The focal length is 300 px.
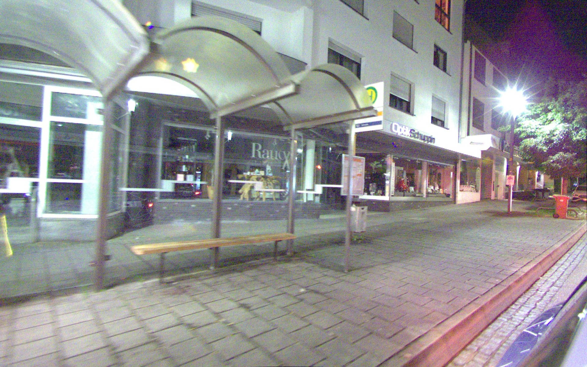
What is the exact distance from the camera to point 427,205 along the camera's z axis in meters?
15.5

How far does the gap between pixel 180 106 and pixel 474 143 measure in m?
16.5

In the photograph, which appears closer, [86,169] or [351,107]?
[351,107]

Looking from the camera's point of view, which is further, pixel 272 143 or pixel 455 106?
pixel 455 106

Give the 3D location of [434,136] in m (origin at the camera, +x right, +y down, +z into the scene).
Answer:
(6.24, -1.80, 13.09)

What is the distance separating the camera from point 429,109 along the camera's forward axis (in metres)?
15.4

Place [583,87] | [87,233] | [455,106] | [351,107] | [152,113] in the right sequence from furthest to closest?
[455,106], [583,87], [152,113], [87,233], [351,107]

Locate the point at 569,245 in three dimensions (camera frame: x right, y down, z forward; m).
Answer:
(6.46, 1.46, 7.01)

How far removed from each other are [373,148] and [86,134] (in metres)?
9.67

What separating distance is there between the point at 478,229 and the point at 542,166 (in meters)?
9.61

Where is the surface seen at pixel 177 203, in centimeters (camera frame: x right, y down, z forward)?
(-314, 63, 847)

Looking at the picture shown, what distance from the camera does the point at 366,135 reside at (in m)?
11.8

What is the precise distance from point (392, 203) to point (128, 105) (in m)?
10.7

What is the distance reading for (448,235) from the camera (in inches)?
298

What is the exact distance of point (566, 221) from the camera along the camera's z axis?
34.9ft

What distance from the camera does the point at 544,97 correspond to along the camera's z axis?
14.9 m

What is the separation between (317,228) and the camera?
328 inches

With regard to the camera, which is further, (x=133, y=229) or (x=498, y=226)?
(x=498, y=226)

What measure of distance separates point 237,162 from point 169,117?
9208 millimetres

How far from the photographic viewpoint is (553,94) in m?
14.7

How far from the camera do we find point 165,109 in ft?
27.2

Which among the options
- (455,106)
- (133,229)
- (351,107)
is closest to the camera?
(351,107)

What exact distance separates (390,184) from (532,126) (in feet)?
23.6
